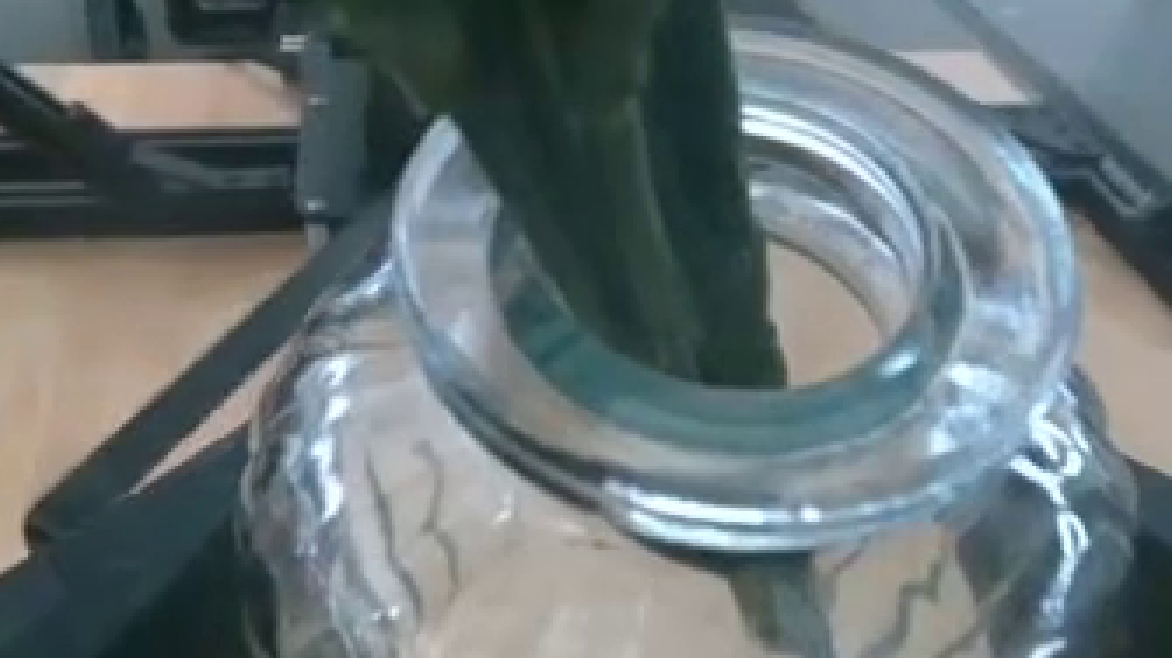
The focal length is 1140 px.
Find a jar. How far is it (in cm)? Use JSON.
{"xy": [676, 621], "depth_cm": 7.2}
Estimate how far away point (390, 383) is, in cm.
8.1
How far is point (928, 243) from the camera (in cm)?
7.9
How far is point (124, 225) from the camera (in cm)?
55.2
